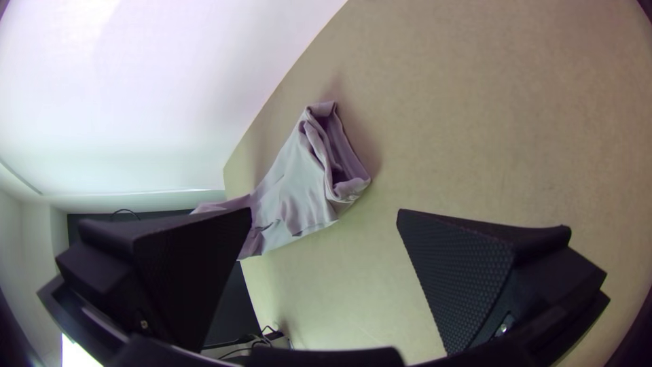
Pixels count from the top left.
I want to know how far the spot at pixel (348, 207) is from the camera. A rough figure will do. Estimated at 13 in.
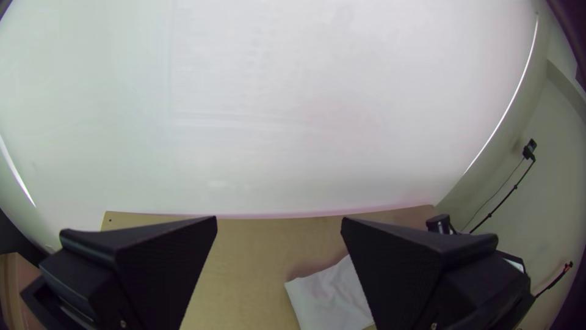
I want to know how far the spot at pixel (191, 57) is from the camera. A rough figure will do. Estimated at 10 in.
